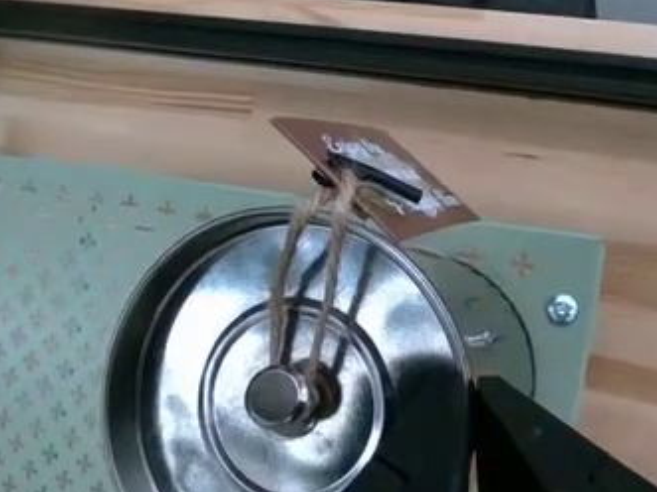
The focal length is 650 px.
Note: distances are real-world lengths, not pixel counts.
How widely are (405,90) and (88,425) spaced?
0.227 meters

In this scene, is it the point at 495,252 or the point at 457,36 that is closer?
the point at 495,252

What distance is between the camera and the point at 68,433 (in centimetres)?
24.4

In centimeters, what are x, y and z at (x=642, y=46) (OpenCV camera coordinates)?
(15.4, -9.9, 30.3)

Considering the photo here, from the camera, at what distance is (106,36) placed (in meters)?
0.425

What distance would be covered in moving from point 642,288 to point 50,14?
39.6 cm

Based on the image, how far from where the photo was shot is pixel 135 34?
41.6 centimetres

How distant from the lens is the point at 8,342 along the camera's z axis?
260mm

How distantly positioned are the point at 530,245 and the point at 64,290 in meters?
0.171

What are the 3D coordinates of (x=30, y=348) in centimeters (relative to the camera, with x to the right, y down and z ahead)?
(-11.0, 3.9, 25.5)

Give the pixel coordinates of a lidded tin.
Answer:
(282, 397)

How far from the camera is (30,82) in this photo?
18.00 inches

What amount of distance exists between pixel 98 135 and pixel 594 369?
0.329 meters

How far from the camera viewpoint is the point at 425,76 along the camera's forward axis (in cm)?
34.1

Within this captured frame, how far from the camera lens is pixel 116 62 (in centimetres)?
43.1

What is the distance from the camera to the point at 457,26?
0.337 m

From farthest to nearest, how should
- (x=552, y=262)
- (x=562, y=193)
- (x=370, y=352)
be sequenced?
(x=562, y=193) > (x=552, y=262) > (x=370, y=352)

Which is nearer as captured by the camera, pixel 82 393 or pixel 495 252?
pixel 495 252
